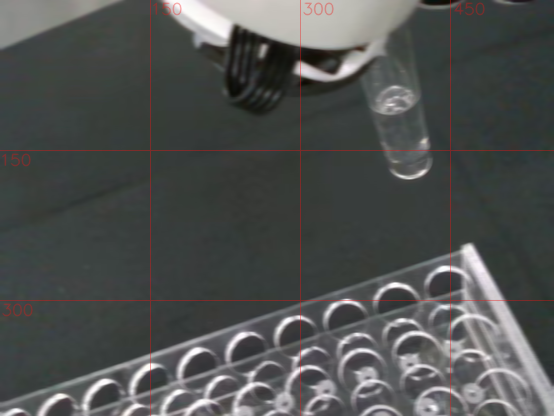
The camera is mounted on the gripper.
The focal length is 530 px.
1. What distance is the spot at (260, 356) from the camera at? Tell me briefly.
Roughly 12.5 inches from the viewpoint.
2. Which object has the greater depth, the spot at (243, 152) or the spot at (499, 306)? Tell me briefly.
That's the spot at (243, 152).
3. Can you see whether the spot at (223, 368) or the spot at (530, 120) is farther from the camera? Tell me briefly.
The spot at (530, 120) lies farther out.
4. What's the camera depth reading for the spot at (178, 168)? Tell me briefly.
Around 17.5 inches.
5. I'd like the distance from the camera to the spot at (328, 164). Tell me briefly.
It's 15.9 inches away.
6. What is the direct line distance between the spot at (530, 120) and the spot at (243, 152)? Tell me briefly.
Estimated: 8.5 inches.
